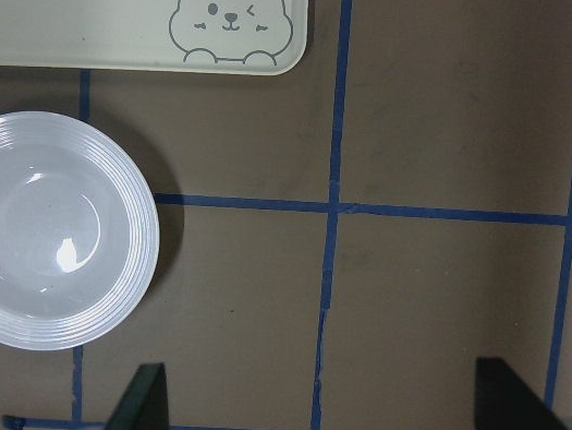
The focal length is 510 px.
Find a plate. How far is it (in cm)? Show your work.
Position in the image: (44, 222)
Endpoints: (44, 112), (44, 349)
Apparent size = 349 − 112 = 237 px
Actual size ≈ 22.3 cm
Depth = focal length × actual size / apparent size = 510 × 22.3 / 237 = 48.0 cm
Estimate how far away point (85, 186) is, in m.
0.481
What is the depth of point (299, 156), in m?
0.492
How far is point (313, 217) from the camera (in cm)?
49.9
